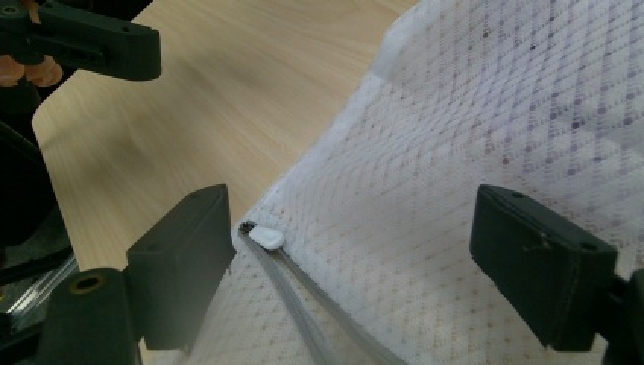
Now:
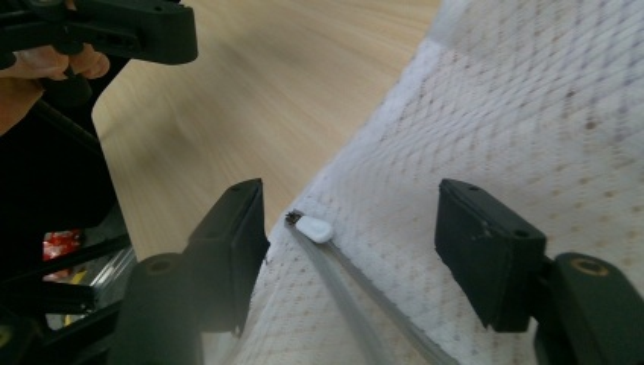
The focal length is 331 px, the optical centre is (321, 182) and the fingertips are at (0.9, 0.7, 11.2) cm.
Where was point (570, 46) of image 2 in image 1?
[477, 88]
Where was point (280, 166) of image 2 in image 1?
[235, 180]
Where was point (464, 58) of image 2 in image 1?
[399, 91]
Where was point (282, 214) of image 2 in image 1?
[236, 224]
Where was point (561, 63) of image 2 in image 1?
[471, 100]
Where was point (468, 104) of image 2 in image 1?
[402, 129]
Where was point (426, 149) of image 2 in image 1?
[365, 167]
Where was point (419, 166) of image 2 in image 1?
[360, 181]
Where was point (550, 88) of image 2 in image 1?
[461, 120]
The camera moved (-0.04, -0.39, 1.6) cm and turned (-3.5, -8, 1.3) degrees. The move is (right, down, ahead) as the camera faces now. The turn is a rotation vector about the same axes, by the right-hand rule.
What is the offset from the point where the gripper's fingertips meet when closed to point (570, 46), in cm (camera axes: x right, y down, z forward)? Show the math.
Match in image 1: (477, 88)
Lens distortion: small
Without the rotation = (477, 88) rotated by (3.5, 8, -1.3) degrees = (539, 52)
Disparity in x = 539 - 570 = -31 px
Pixels from centre = 539 - 321 = 218 px
Depth = (focal length * move right - pixels from centre * move ahead) / disparity = (331 * (-0.04) - 218 * 1.6) / (-31) = (-13.24 - 348.8) / (-31) = -362.04 / (-31) = 11.7 cm
Right of the camera = (x - centre x) * depth / focal length = (570 - 321) * 11.7 / 331 = 8.8 cm
Down from the camera = (y - centre y) * depth / focal length = (46 - 182) * 11.7 / 331 = -4.8 cm
Offset = (right, down, depth) - fingertips = (8.8, -4.8, 11.7) - (0.9, 0.7, 11.2) = (7.9, -5.5, 0.5) cm
Would the fingertips close on that exact spot? no
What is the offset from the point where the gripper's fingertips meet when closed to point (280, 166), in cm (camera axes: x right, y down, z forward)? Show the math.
Match in image 1: (235, 180)
Lens distortion: small
Without the rotation = (235, 180) rotated by (3.5, 8, -1.3) degrees = (283, 161)
Disparity in y = 161 - 166 = -5 px, too small to triangulate
Estimated depth ~ 19.1 cm
Right of the camera = (x - centre x) * depth / focal length = (280 - 321) * 19.1 / 331 = -2.4 cm
Down from the camera = (y - centre y) * depth / focal length = (166 - 182) * 19.1 / 331 = -0.9 cm
Offset = (right, down, depth) - fingertips = (-2.4, -0.9, 19.1) - (0.9, 0.7, 11.2) = (-3.3, -1.6, 7.9) cm
Would the fingertips close on that exact spot? no
